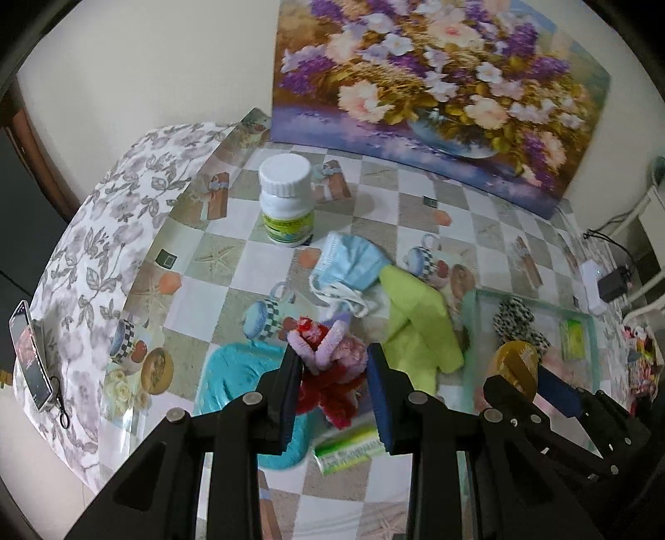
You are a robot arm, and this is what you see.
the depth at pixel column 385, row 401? roughly 78 mm
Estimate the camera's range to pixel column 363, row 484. roughly 195 mm
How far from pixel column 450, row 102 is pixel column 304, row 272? roughly 354 mm
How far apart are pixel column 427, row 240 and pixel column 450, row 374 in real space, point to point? roughly 178 mm
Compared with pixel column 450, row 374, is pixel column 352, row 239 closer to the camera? nope
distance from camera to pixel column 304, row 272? roughly 294 mm
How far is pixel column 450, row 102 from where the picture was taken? roughly 296 mm
